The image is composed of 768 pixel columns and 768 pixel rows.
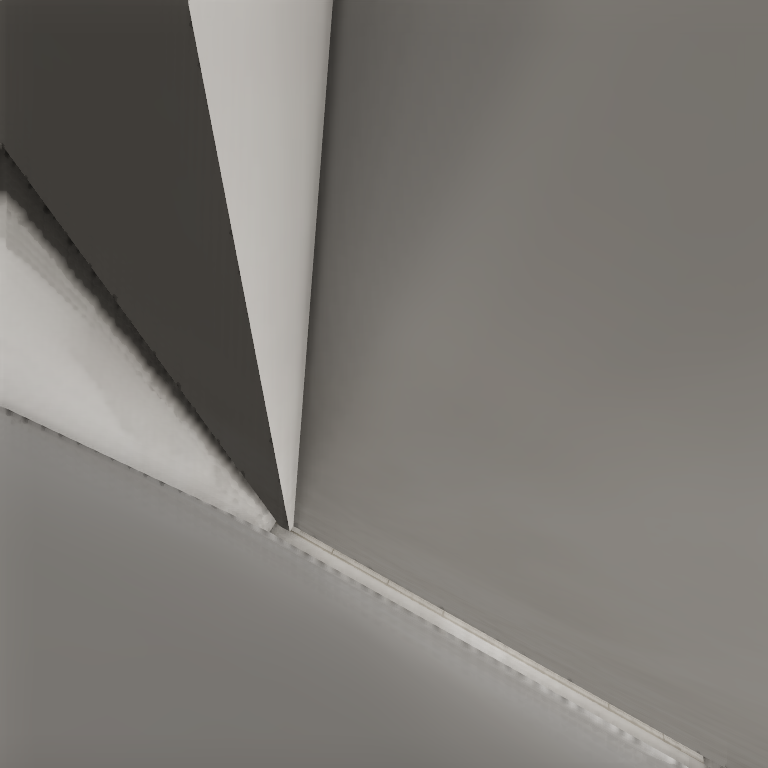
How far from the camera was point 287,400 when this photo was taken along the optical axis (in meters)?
0.189

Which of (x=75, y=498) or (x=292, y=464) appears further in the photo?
(x=292, y=464)

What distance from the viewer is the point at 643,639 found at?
0.339 metres

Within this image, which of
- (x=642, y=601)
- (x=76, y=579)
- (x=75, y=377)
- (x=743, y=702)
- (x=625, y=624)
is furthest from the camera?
(x=743, y=702)

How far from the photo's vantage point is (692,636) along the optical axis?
0.854ft

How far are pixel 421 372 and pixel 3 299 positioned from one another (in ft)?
0.648

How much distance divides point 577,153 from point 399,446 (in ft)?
0.618

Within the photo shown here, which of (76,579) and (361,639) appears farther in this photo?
(361,639)

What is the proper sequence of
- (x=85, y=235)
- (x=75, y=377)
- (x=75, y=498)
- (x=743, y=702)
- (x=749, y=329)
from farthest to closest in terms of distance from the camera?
1. (x=743, y=702)
2. (x=75, y=377)
3. (x=85, y=235)
4. (x=749, y=329)
5. (x=75, y=498)

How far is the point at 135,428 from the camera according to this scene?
24.5 centimetres

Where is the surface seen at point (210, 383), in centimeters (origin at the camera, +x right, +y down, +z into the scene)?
(-10.5, 0.0, 16.6)

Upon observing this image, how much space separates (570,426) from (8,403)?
11.38 inches

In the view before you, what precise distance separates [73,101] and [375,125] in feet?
0.218

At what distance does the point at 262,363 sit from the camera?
123 millimetres

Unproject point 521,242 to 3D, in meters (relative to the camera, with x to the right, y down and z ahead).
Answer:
(0.040, -0.041, 0.079)

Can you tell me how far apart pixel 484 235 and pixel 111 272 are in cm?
14.4

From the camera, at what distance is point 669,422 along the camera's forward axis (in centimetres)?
10.3

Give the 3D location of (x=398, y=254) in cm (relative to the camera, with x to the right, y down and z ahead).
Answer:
(0.5, -4.6, 9.8)

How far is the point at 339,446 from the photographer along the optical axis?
277mm

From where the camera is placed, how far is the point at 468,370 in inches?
4.95

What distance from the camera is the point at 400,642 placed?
0.328 ft

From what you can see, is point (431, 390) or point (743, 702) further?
point (743, 702)

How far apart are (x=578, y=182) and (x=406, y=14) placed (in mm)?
51
